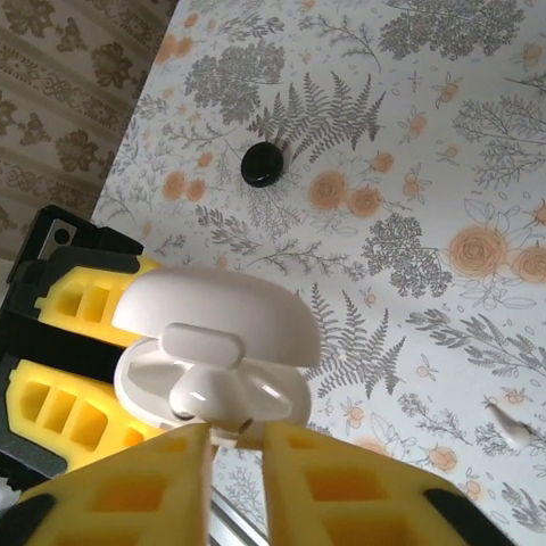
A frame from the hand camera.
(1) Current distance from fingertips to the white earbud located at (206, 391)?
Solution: 1.3 cm
